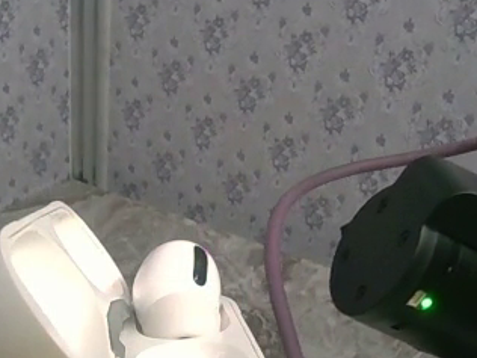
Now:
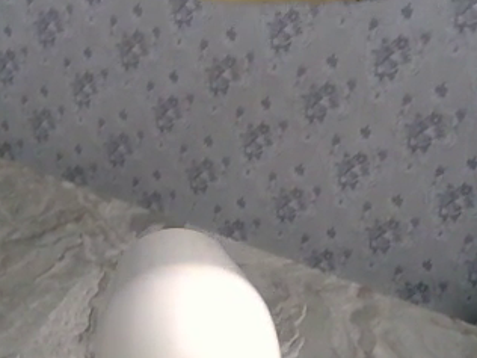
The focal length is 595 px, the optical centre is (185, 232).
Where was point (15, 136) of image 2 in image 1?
[140, 178]
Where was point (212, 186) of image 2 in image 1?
[327, 222]
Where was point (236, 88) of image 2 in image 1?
[350, 127]
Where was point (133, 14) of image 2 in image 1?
[250, 61]
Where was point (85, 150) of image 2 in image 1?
[204, 189]
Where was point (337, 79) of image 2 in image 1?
[453, 114]
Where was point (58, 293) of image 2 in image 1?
hidden
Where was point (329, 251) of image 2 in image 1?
hidden
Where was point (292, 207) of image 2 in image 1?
hidden
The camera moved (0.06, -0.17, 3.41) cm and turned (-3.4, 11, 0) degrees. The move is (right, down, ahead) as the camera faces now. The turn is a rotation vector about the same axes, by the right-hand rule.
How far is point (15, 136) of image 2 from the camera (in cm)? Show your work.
In image 1: (140, 178)
Lens distortion: small
Without the rotation = (140, 178) rotated by (3.4, -11, 0) degrees = (21, 140)
Parallax in x = 21 - 15 = 6 px, too small to triangulate
Depth ~ 82.6 cm
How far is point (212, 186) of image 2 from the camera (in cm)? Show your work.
In image 1: (327, 222)
Lens distortion: small
Without the rotation = (327, 222) rotated by (3.4, -11, 0) degrees = (210, 187)
Parallax in x = 210 - 212 = -2 px, too small to triangulate
Depth ~ 75.0 cm
